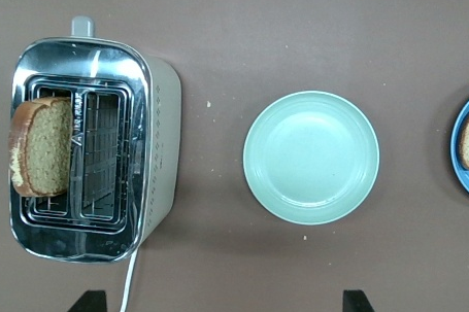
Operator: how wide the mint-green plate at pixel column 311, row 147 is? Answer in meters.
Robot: My estimate is 0.198 meters.
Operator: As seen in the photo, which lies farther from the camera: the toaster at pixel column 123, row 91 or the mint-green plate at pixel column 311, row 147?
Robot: The mint-green plate sits farther back.
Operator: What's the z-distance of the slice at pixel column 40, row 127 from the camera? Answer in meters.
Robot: About 0.402 meters.
